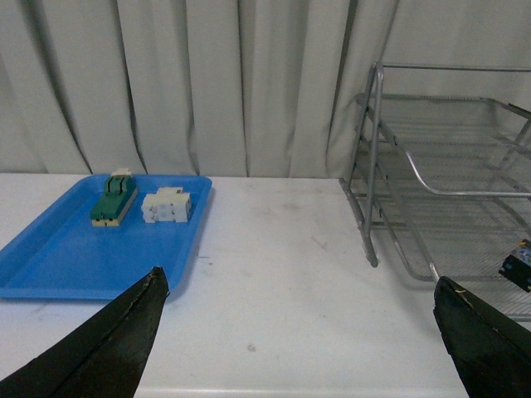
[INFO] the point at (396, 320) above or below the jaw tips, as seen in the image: Below.
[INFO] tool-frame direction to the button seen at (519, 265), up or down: Down.
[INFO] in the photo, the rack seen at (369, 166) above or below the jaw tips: Above.
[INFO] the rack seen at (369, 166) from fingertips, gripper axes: 0.153 m right; 0.135 m down; 0.393 m forward.
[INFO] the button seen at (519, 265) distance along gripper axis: 0.192 m.
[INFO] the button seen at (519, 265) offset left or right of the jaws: 0.263 m right.
